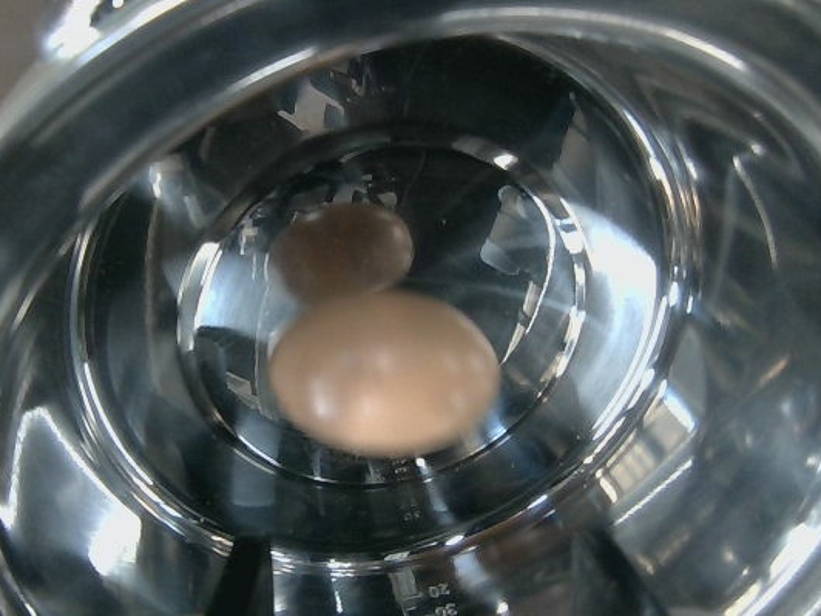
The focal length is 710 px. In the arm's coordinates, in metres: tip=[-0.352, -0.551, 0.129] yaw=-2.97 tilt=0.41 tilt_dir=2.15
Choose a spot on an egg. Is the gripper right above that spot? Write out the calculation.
Egg: at (388, 372)
Where the gripper would land: (374, 422)
Gap right in the picture ≈ 0.006 m
Gap up in the picture ≈ 0.010 m
Picture right, in the arm's axes = (cos(yaw), sin(yaw)) = (cos(-2.97), sin(-2.97)) = (-0.985, -0.171)
Picture up, in the arm's axes = (-sin(yaw), cos(yaw)) = (0.171, -0.985)
Move = gap right × picture right + gap up × picture up = 0.006 × (-0.985, -0.171) + 0.010 × (0.171, -0.985) = (-0.004, -0.011) m
Target = tip + move = (-0.352, -0.551) + (-0.004, -0.011) = (-0.356, -0.562) m
Length of the move = √((-0.004)² + (-0.011)²) = 0.012 m
Lined up (within 0.02 m)? 0.012 < 0.02, so yes
